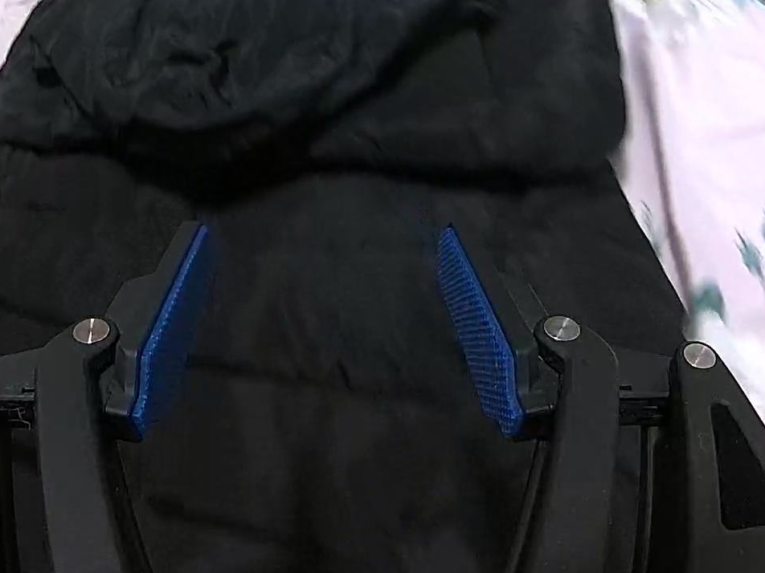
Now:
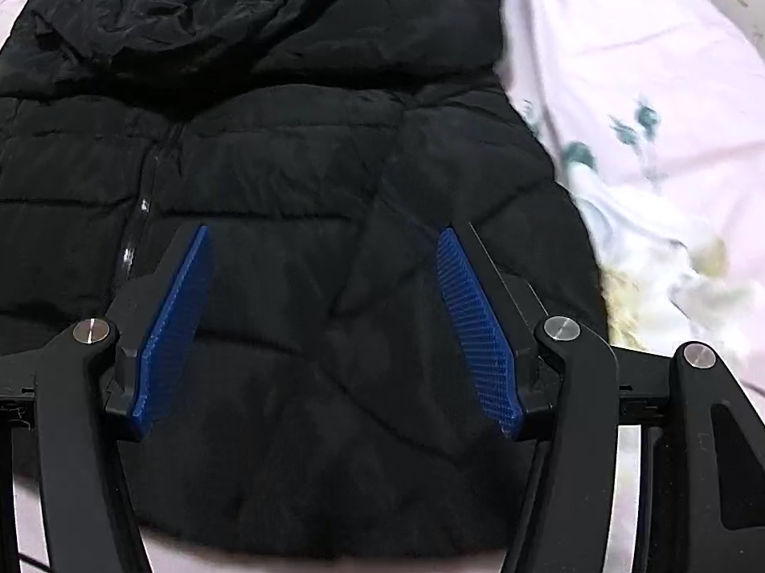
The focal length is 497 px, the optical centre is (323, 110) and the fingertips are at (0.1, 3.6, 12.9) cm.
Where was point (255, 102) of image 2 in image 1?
[310, 200]
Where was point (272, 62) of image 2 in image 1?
[335, 146]
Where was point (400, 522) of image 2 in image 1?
out of view
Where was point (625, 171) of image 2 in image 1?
[750, 311]
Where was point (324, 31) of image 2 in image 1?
[405, 107]
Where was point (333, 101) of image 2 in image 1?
[415, 210]
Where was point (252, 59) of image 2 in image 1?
[308, 138]
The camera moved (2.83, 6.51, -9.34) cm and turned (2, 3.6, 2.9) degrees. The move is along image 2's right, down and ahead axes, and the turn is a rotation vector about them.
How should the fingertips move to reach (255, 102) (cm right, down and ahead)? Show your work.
In image 1: (310, 200)
Lens distortion: small
Corrected for the turn = (310, 200) rotated by (-2, -3.6, -2.9) degrees = (284, 220)
Shift in y = 220 - 102 = 118 px
Pixels from centre = 220 - 110 = 110 px
Depth = (focal length * move down - pixels from centre * move ahead) / shift = (497 * 6.51 - 110 * (-9.34)) / 118 = (3235.47 - (-1027.4)) / 118 = 4262.87 / 118 = 36.1 cm
Right of the camera = (x - centre x) * depth / focal length = (255 - 323) * 36.1 / 497 = -4.9 cm
Down from the camera = (y - centre y) * depth / focal length = (102 - 110) * 36.1 / 497 = -0.6 cm
Offset = (right, down, depth) - fingertips = (-4.9, -0.6, 36.1) - (0.1, 3.6, 12.9) = (-5.0, -4.2, 23.2) cm
Between the fingers? no
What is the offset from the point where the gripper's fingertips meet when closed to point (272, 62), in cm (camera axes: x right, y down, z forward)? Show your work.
In image 1: (335, 146)
Lens distortion: small
Corrected for the turn = (335, 146) rotated by (-2, -3.6, -2.9) degrees = (306, 164)
Shift in y = 164 - 62 = 102 px
Pixels from centre = 164 - 110 = 54 px
Depth = (focal length * move down - pixels from centre * move ahead) / shift = (497 * 6.51 - 54 * (-9.34)) / 102 = (3235.47 - (-504.36)) / 102 = 3739.83 / 102 = 36.7 cm
Right of the camera = (x - centre x) * depth / focal length = (272 - 323) * 36.7 / 497 = -3.8 cm
Down from the camera = (y - centre y) * depth / focal length = (62 - 110) * 36.7 / 497 = -3.5 cm
Offset = (right, down, depth) - fingertips = (-3.8, -3.5, 36.7) - (0.1, 3.6, 12.9) = (-3.9, -7.1, 23.8) cm
Between the fingers? no
